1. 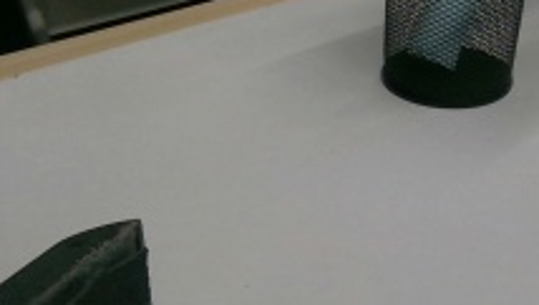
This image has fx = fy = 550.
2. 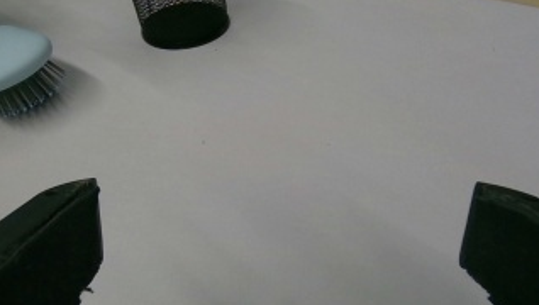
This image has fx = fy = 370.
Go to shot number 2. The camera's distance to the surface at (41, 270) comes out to 0.061 m.
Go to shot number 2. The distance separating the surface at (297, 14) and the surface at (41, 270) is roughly 0.330 m.
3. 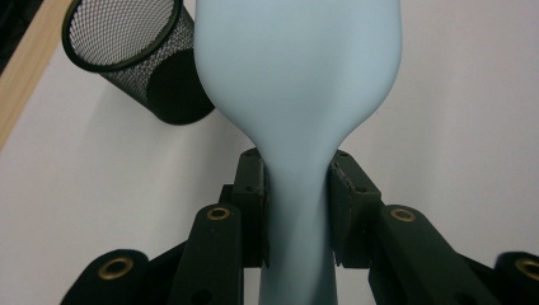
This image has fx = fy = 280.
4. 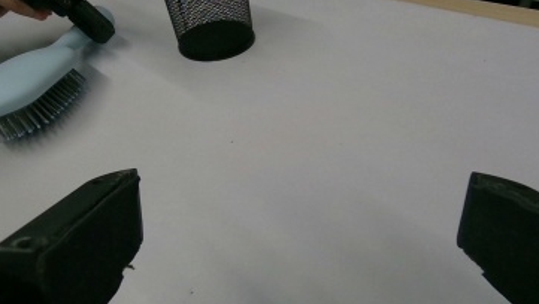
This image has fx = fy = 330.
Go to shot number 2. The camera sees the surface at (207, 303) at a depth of 0.159 m.
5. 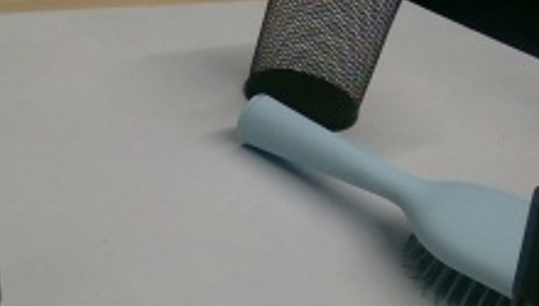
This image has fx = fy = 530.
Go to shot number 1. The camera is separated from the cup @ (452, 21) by 0.288 m.
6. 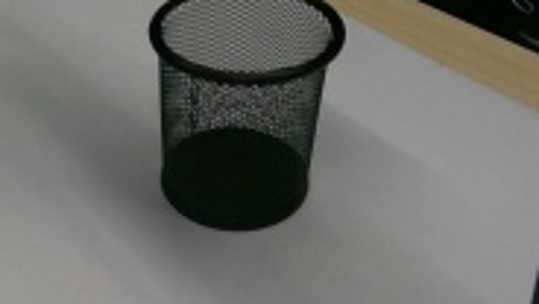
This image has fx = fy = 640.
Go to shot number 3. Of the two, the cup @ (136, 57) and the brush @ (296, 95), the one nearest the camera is the brush.
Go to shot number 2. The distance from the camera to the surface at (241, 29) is 0.334 m.
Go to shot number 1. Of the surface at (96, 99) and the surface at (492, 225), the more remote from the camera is the surface at (96, 99).
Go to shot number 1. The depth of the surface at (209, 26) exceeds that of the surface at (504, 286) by 0.251 m.
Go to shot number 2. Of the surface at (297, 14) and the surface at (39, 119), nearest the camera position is the surface at (39, 119).
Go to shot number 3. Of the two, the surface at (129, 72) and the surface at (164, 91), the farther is the surface at (164, 91).
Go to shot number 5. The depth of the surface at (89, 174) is 0.255 m.
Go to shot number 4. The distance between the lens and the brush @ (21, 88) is 0.256 m.
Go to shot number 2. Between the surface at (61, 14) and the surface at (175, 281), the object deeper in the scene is the surface at (61, 14).
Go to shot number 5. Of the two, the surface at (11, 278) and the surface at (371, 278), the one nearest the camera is the surface at (11, 278).
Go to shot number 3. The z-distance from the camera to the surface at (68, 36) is 0.189 m.
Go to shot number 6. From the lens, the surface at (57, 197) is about 0.345 m away.
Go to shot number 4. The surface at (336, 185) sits 0.201 m from the camera.
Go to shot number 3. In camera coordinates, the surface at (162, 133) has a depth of 0.266 m.
